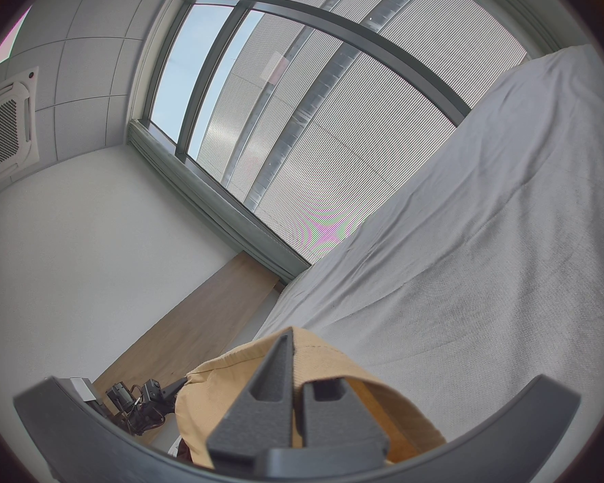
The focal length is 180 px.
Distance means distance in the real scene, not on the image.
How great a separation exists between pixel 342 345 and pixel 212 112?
1689 millimetres

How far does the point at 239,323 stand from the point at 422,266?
1.073m

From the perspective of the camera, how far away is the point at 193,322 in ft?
2.893

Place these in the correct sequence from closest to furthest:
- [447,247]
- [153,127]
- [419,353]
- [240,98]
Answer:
[419,353] → [447,247] → [240,98] → [153,127]

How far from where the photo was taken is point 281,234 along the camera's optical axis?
1393 millimetres

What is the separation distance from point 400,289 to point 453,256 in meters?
0.115

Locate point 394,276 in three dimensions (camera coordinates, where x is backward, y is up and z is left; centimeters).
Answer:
(-35.3, -7.6, -20.0)

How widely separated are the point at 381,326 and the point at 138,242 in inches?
59.31

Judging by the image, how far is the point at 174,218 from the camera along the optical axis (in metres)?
1.299

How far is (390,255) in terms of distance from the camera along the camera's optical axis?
1.415ft

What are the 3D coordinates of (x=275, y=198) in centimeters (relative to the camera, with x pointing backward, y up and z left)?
(-126.8, 31.8, 19.0)

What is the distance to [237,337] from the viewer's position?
98.0 cm

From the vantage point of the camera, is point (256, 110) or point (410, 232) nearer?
point (410, 232)

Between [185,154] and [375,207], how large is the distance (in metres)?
1.776

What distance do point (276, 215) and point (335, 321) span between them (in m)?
1.034

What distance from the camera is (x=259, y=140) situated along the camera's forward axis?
1116 mm

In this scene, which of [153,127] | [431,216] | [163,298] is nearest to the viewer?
[431,216]

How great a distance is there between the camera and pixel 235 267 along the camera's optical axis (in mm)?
1292

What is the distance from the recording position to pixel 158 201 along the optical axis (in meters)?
1.292

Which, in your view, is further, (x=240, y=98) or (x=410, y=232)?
(x=240, y=98)

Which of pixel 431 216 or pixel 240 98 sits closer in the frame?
pixel 431 216

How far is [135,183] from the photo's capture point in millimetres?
1231

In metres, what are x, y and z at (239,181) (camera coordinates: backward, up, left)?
(-1.332, 0.483, 0.501)
